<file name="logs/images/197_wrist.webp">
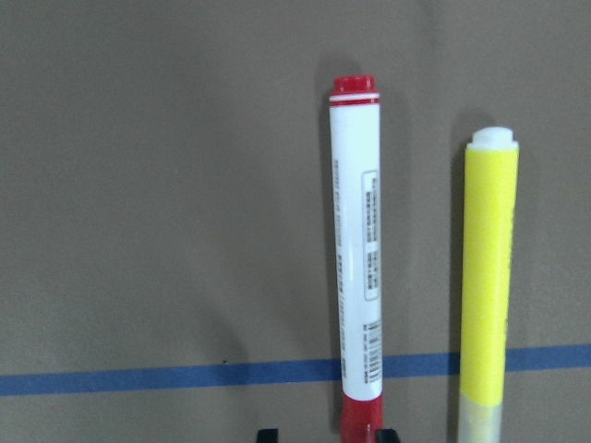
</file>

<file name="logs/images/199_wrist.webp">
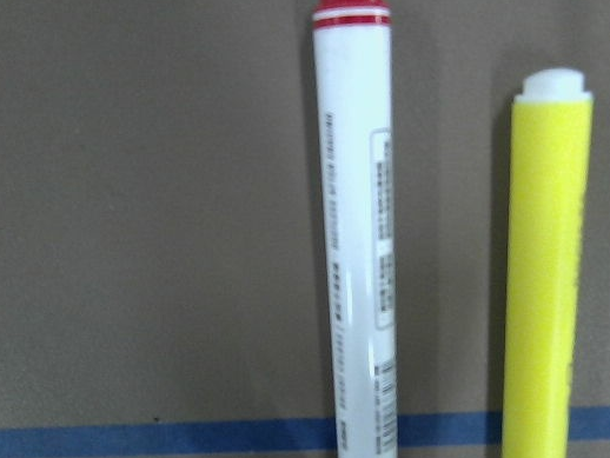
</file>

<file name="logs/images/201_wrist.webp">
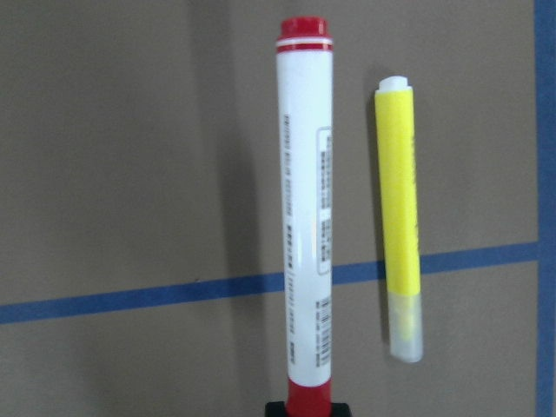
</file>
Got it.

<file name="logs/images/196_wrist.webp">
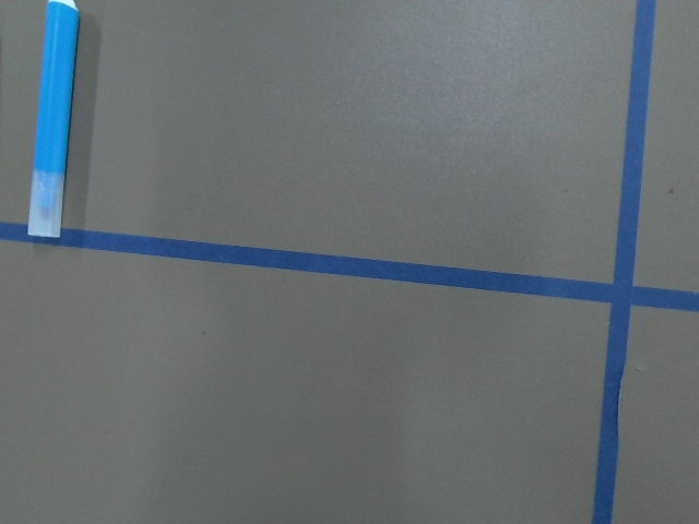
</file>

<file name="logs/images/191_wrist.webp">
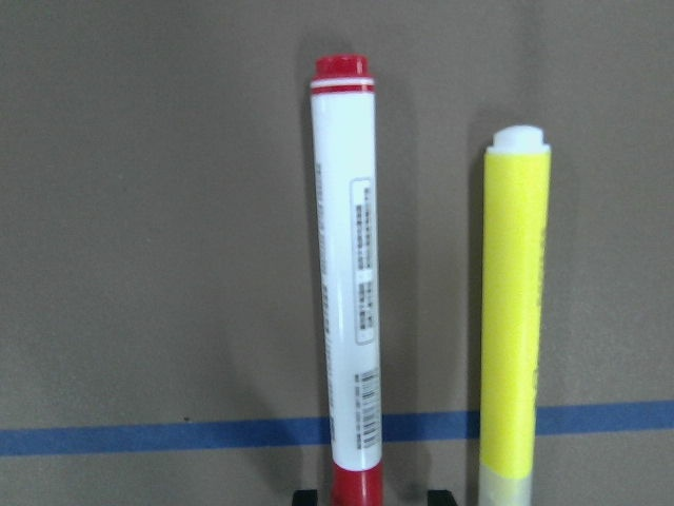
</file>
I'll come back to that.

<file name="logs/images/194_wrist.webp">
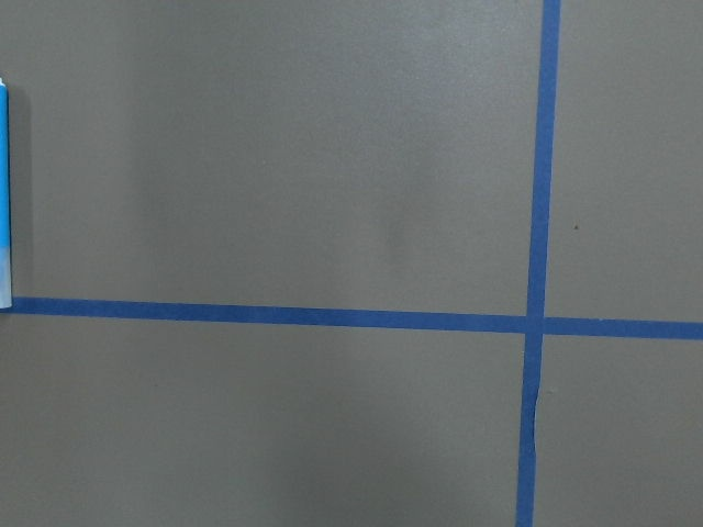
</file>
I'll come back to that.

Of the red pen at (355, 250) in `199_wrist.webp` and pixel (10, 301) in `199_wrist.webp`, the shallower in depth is the red pen at (355, 250) in `199_wrist.webp`.
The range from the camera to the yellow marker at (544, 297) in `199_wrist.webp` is twelve centimetres.
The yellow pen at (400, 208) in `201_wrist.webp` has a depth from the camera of eighteen centimetres.
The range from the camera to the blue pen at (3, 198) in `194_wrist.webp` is twenty-nine centimetres.
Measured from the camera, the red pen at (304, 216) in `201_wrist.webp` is eleven centimetres away.
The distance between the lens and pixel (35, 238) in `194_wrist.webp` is thirty centimetres.
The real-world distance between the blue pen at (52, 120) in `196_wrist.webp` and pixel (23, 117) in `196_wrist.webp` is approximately three centimetres.
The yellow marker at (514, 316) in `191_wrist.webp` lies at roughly thirteen centimetres from the camera.
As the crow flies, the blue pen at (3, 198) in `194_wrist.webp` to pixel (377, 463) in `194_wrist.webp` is twenty-seven centimetres.
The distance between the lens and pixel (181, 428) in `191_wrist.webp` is sixteen centimetres.
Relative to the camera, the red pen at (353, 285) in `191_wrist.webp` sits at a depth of thirteen centimetres.
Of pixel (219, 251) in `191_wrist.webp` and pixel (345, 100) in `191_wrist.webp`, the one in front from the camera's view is pixel (345, 100) in `191_wrist.webp`.
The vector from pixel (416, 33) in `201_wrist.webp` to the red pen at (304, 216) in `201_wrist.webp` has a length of eleven centimetres.
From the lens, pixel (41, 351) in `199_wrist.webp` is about fifteen centimetres away.
